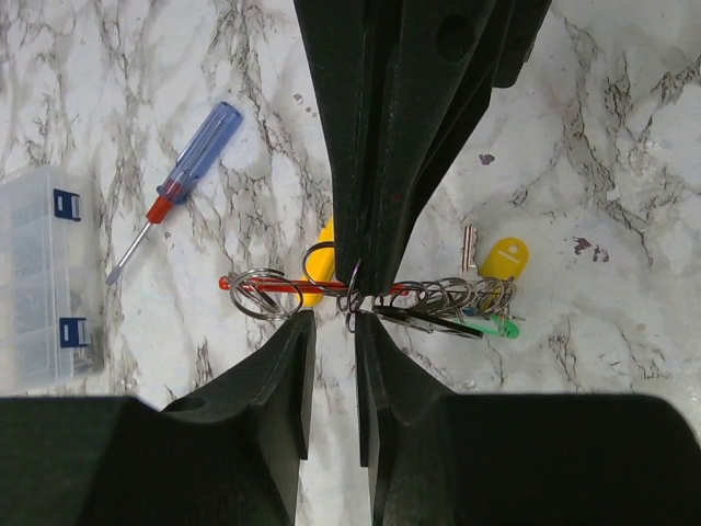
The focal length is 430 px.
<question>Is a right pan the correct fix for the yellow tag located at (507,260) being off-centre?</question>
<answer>Yes</answer>
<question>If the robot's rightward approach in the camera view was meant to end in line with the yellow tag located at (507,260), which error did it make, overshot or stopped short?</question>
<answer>Stopped short</answer>
